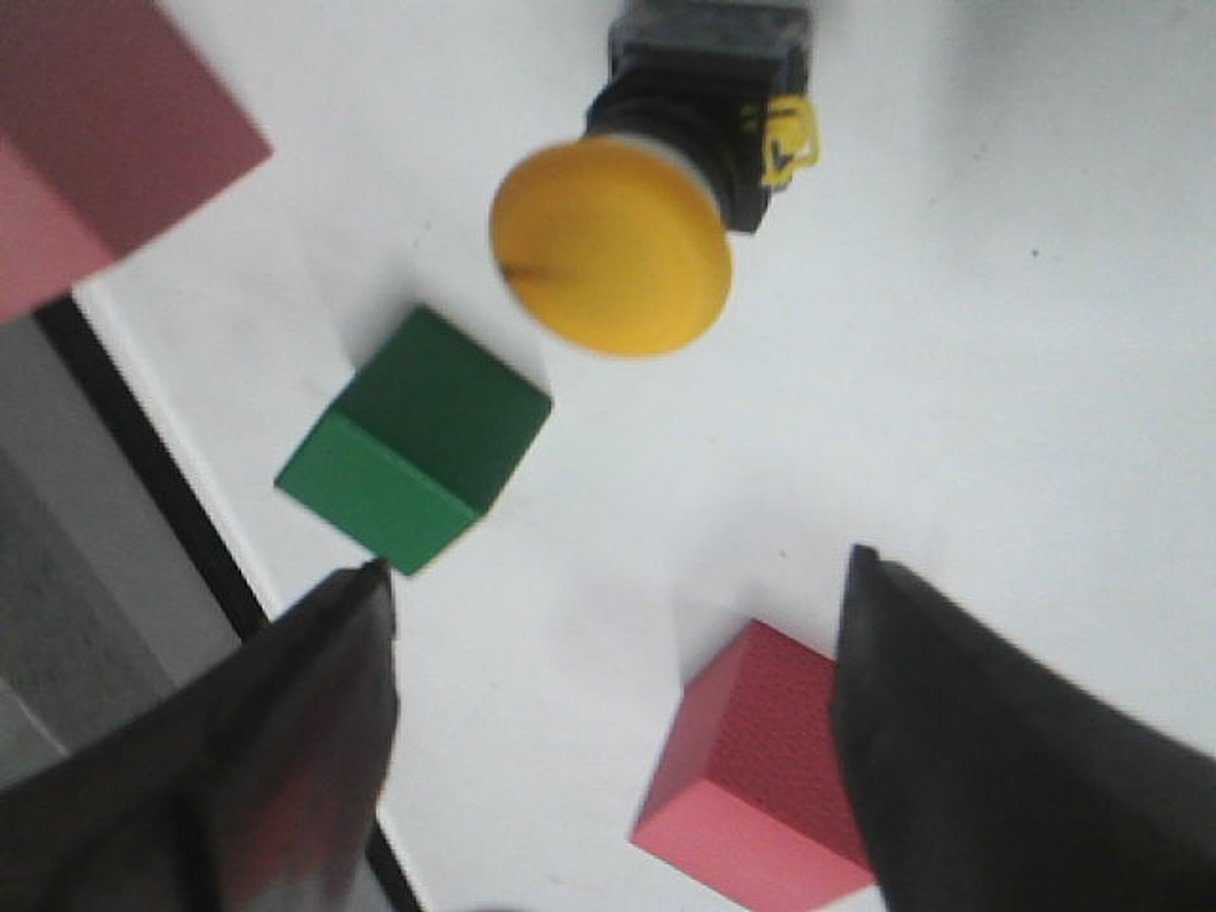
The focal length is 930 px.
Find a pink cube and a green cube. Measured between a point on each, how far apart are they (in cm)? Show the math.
Pink cube: pixel (760, 770), depth ~ 25.9 cm
Green cube: pixel (415, 441), depth ~ 22.8 cm
Offset across the image ~ 12.7 cm
Depth offset = 25.9 - 22.8 = 3.1 cm
Straight-line distance = sqrt(offset across the image**2 + depth offset**2) = sqrt(12.7**2 + 3.1**2) = 13.1 cm
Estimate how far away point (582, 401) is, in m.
0.255
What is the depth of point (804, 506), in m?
0.252
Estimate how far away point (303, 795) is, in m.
0.089
